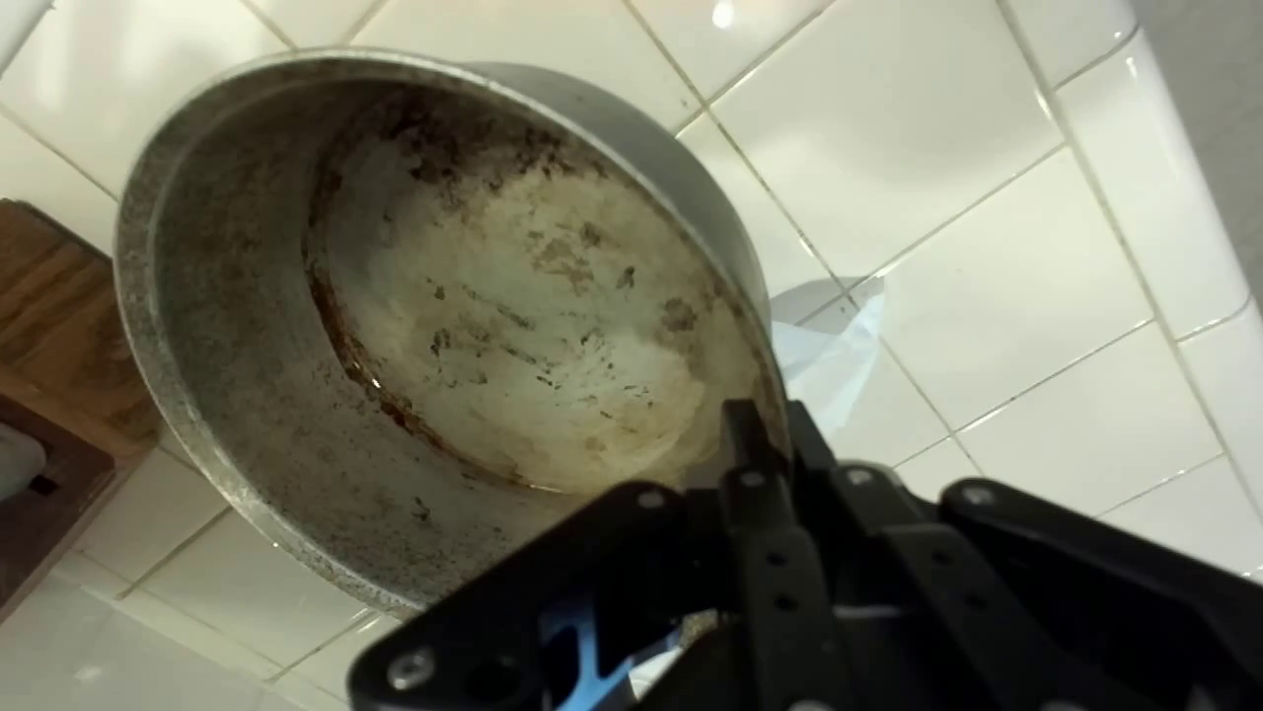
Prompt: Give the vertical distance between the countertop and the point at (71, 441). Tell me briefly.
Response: Its height is 14.6 centimetres.

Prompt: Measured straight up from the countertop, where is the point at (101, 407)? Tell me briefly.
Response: Its height is 7.1 centimetres.

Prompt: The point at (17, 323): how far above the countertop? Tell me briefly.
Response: It's 5.8 centimetres up.

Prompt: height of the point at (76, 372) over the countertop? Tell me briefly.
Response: It's 6.3 centimetres up.

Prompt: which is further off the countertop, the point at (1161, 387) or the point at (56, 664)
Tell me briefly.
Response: It's the point at (56, 664).

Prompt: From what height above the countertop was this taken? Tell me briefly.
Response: It's 31.4 centimetres up.

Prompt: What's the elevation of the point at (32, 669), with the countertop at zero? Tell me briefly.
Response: Its height is 5.4 centimetres.

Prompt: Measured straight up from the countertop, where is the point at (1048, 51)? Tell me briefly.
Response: Its height is 0.0 centimetres.

